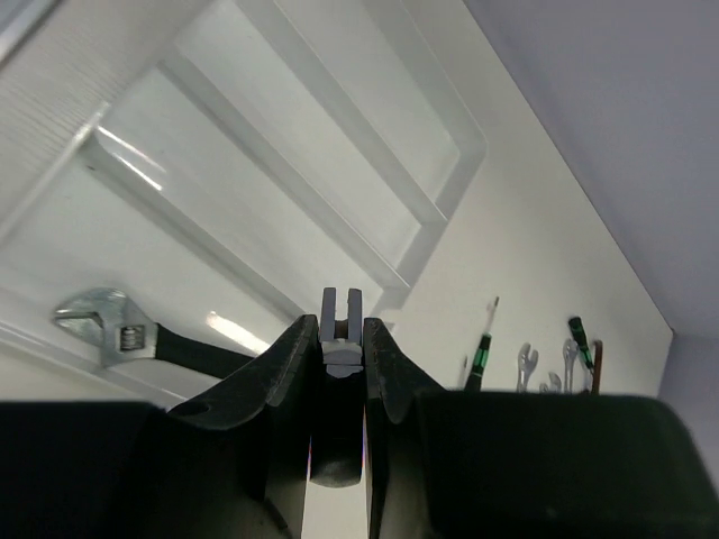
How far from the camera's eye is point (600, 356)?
693 millimetres

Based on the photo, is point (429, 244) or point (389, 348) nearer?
point (389, 348)

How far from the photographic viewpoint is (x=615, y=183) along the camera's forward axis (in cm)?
63.2

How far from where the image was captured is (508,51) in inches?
20.31

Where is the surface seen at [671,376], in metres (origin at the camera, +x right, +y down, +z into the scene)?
(0.679, 0.216, 0.933)

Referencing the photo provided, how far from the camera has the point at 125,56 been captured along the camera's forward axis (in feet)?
0.906

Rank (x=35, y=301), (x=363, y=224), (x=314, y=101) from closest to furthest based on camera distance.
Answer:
1. (x=35, y=301)
2. (x=314, y=101)
3. (x=363, y=224)

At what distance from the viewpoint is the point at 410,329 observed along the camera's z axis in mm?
448

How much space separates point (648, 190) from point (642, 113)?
14.6cm

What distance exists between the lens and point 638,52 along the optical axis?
452 millimetres

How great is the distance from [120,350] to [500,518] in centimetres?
29.4

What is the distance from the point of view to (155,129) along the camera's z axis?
11.38 inches

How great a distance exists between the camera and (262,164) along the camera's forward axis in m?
0.336

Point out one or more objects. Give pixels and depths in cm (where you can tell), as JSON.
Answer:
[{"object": "wrench", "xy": [340, 319]}, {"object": "tray", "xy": [337, 135], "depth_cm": 37.7}]

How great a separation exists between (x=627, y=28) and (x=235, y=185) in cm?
42.1

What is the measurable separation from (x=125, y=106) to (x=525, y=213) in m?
0.462

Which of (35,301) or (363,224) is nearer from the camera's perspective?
(35,301)

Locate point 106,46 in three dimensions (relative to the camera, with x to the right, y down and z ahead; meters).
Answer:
(-0.155, -0.143, 0.270)
